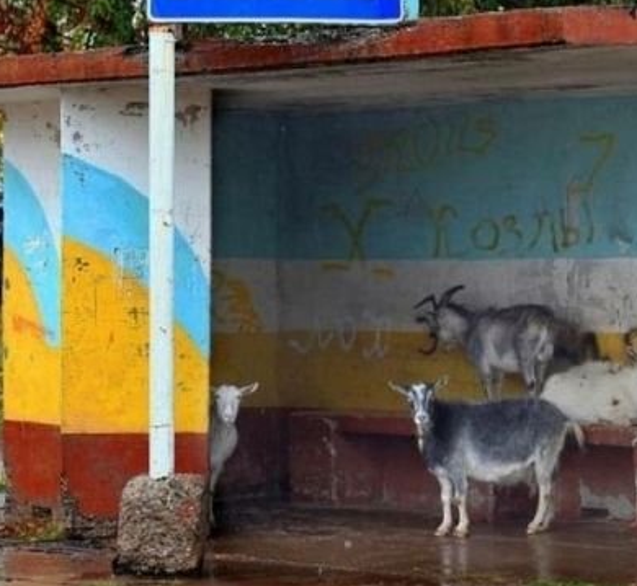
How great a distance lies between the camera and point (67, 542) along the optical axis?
13.8 metres

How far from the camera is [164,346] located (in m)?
12.0

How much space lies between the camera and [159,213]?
470 inches

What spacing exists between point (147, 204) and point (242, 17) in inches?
96.3

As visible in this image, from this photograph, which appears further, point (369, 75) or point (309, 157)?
point (309, 157)

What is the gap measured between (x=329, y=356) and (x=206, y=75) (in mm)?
3536

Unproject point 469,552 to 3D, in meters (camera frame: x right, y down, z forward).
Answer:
(0.88, 1.51, 13.21)

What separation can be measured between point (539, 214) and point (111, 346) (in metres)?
3.12

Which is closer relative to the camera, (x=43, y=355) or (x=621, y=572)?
(x=621, y=572)

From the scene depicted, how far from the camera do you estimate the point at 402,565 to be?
12.7 m

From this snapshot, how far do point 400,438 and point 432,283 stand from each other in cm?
110

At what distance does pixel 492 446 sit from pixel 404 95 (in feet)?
7.76

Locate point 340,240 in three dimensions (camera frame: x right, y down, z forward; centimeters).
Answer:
(16, -37, 1598)

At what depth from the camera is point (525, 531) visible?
14132 millimetres

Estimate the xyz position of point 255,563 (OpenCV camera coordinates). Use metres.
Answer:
(-0.36, 1.54, 12.85)

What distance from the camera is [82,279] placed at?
45.4 feet

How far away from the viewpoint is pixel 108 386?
544 inches

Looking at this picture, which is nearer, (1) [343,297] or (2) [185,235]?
(2) [185,235]

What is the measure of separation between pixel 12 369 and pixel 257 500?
1.92m

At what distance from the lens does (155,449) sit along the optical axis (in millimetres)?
11914

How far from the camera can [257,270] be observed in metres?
15.9
